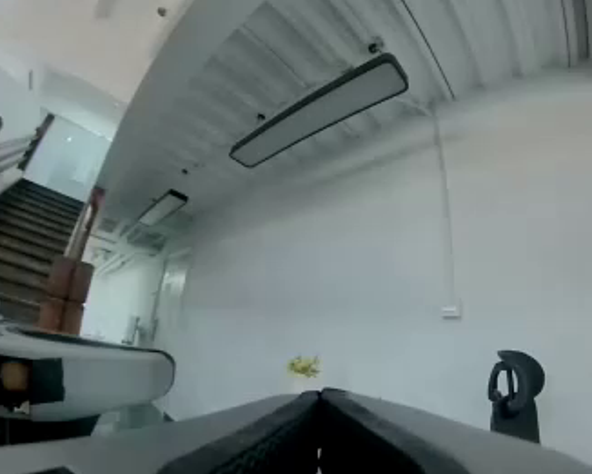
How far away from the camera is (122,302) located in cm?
447.8

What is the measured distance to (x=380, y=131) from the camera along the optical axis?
1.956m

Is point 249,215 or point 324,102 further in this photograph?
point 249,215

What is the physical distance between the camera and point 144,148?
2467 millimetres

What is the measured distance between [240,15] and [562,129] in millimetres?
1718

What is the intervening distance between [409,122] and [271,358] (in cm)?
193.7

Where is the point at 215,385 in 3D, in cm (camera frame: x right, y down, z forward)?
(-69.6, 123.8, 209.3)

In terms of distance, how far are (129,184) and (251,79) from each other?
2.291 metres

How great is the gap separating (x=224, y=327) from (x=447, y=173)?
210.9 centimetres

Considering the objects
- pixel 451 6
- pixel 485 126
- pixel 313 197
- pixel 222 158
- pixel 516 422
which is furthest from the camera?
pixel 222 158

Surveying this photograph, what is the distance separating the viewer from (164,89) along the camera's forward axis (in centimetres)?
153.4

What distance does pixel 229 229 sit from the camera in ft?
9.665

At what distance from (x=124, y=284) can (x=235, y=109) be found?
429.8 centimetres

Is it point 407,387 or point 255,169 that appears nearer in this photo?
point 407,387

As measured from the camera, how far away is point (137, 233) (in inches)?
162.53

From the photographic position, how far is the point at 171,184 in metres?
3.065

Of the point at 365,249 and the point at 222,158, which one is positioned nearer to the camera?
the point at 365,249

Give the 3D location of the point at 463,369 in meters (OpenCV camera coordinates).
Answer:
(0.720, 0.578, 0.981)

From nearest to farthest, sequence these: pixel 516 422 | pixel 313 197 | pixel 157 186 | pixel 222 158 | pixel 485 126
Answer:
pixel 516 422, pixel 485 126, pixel 313 197, pixel 222 158, pixel 157 186

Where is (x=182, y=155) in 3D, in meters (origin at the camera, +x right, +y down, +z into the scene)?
(-1.115, -0.797, 2.555)

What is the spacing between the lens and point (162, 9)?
1870 mm

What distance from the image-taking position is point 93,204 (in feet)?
8.570

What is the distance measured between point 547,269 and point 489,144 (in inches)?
31.03
